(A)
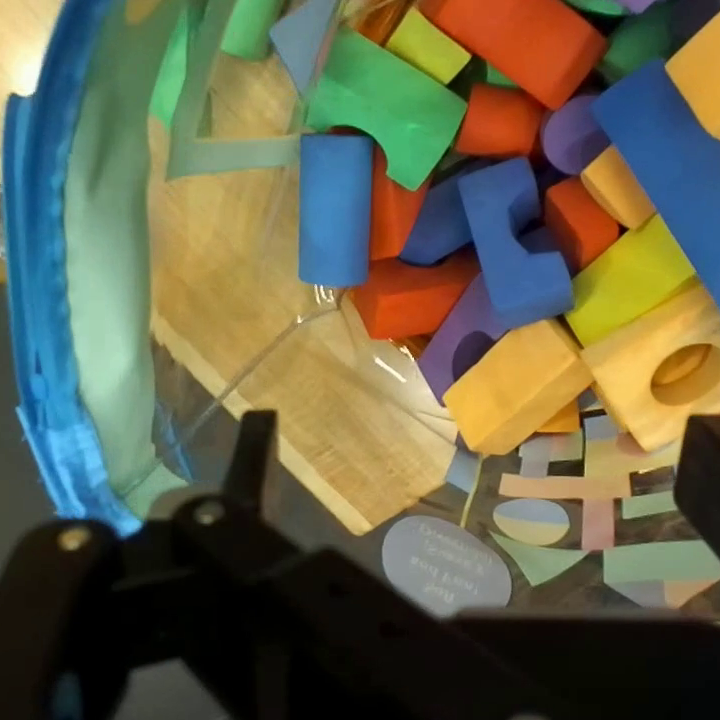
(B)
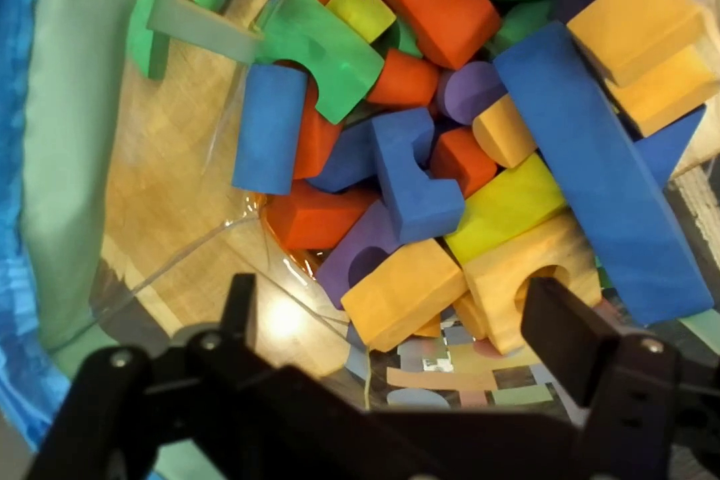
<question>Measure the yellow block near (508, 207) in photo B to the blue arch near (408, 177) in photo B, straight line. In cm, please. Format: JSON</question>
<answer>{"value_cm": 6.5}</answer>
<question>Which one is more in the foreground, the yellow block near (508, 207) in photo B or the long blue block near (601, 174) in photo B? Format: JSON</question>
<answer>{"value": "long blue block"}</answer>
